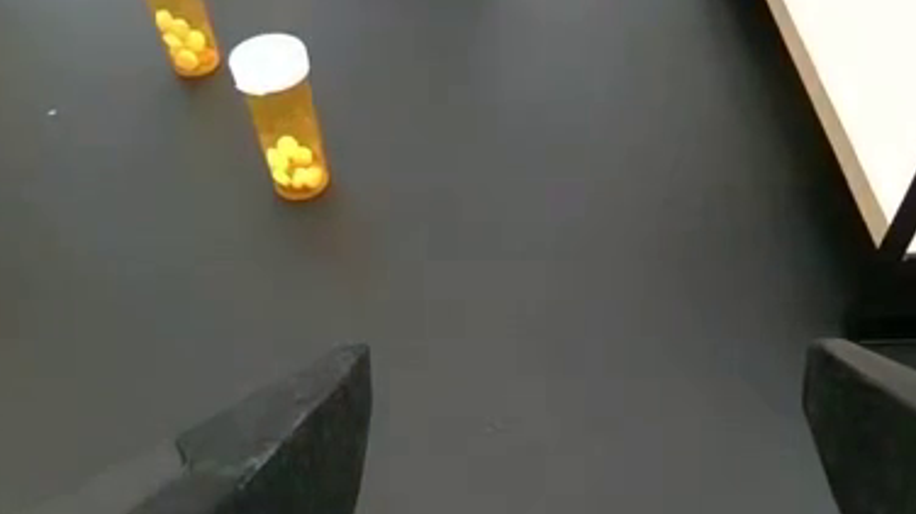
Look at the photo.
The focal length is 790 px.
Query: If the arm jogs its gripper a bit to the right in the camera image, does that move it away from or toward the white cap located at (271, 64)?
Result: Away from.
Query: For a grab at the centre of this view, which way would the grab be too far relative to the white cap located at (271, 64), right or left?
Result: Right.
